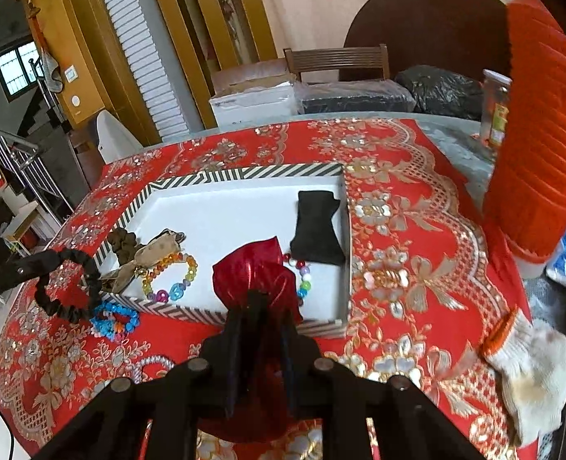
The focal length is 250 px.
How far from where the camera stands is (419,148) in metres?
0.406

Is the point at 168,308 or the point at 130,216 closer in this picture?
the point at 168,308

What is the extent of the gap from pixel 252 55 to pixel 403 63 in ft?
2.176

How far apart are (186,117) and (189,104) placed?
8.7 centimetres

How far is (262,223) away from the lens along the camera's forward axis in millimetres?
318

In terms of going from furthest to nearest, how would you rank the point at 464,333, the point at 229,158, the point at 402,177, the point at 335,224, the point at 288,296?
1. the point at 229,158
2. the point at 402,177
3. the point at 335,224
4. the point at 464,333
5. the point at 288,296

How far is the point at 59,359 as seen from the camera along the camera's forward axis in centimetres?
20.1

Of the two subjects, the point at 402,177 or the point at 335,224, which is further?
the point at 402,177

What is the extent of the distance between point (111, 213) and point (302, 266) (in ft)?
1.376

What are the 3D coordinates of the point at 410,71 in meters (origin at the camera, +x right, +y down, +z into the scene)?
(0.424, -0.517, 0.624)

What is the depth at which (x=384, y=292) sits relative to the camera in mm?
224

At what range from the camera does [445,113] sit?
0.596 metres

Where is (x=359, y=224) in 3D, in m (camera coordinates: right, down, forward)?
(0.092, -0.007, 0.293)

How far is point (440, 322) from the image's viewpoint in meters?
0.188

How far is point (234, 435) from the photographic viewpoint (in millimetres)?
85

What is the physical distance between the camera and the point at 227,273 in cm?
13.3

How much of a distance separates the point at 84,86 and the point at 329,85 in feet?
3.889

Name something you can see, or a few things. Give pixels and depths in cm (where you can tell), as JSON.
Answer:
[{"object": "shiny red bow", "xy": [255, 276], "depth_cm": 12.9}, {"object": "multicoloured bead bracelet", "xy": [170, 276]}, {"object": "white work glove", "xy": [531, 377]}, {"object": "black scrunchie", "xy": [69, 288], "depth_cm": 29.5}, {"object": "orange ribbed container", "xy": [535, 134]}]
